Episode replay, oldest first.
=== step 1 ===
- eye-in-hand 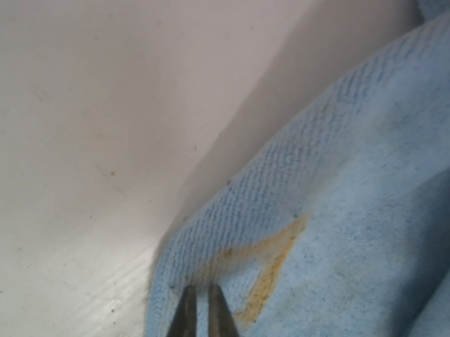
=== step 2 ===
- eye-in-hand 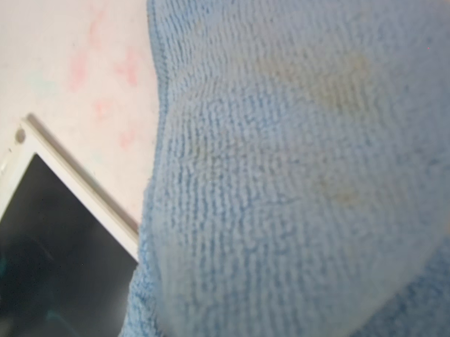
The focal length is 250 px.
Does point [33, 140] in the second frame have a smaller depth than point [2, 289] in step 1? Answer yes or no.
no

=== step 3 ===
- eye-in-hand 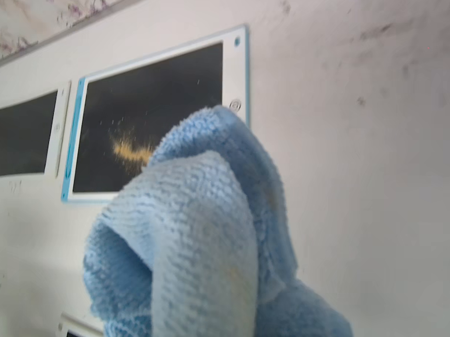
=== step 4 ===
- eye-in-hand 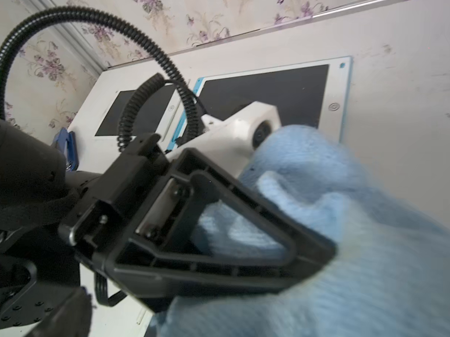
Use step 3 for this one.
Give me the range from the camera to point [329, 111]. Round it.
~10 in

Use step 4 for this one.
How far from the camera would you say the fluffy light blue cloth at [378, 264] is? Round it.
~3 in

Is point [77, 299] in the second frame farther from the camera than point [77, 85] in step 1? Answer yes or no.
yes

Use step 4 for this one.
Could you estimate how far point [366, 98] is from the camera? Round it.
~14 in

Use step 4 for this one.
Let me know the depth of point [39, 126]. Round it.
~26 in

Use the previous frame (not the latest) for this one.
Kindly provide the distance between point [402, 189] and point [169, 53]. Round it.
~11 in

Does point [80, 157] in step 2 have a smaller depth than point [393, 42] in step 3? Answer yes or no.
yes

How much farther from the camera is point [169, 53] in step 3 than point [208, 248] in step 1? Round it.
9 in

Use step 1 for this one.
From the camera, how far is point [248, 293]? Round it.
~4 in

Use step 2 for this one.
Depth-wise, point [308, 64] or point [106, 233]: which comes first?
point [308, 64]

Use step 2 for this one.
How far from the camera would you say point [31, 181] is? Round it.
~5 in

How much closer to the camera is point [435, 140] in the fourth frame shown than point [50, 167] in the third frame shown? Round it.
3 in

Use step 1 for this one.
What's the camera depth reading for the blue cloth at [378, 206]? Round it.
~4 in

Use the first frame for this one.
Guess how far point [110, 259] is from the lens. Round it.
~4 in

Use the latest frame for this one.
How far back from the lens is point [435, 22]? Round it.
~14 in

